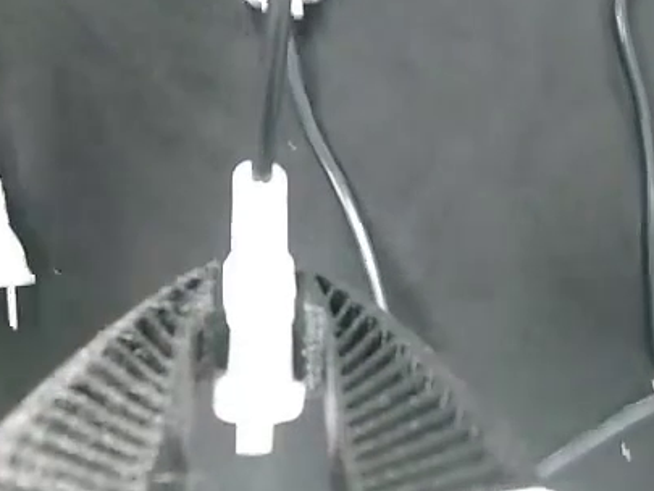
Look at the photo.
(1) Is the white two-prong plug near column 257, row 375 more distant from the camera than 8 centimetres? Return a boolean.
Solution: true
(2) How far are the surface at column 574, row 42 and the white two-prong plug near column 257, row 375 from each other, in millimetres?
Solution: ~192 millimetres
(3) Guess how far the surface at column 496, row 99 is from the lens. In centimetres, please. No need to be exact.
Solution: Roughly 26 centimetres from the viewpoint.
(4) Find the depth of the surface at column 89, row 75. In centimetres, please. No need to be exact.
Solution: I'd say 26 centimetres.
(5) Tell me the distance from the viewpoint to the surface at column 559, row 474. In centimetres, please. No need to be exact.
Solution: Depth: 26 centimetres.
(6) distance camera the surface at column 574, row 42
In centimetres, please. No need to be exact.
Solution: 26 centimetres or so.
